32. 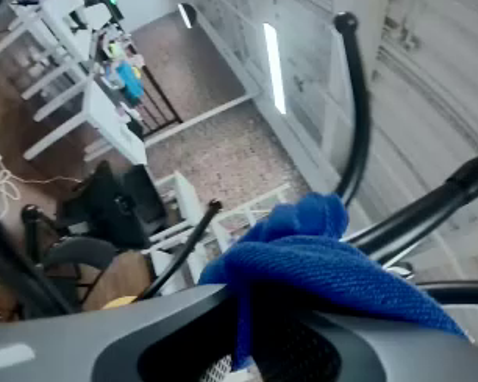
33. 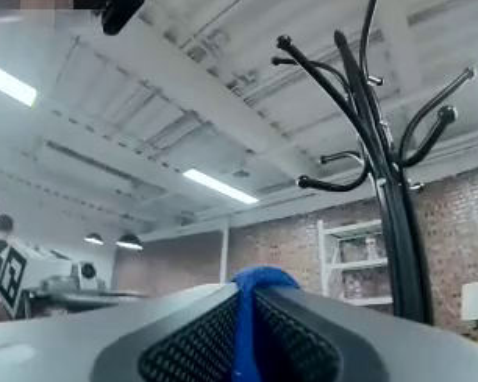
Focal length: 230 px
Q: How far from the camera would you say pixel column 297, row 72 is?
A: 1.94m.
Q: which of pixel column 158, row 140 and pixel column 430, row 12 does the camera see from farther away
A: Pixel column 158, row 140.
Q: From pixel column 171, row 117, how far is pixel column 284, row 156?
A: 1.40m.
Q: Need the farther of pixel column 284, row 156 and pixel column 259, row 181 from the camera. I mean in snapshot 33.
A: Pixel column 259, row 181.
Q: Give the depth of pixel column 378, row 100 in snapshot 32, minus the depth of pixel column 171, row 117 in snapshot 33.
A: -0.73m.
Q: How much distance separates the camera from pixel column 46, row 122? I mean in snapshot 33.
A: 2.39m.
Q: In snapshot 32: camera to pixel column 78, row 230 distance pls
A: 1.28m.
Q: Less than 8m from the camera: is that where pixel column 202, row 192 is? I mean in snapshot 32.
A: Yes.
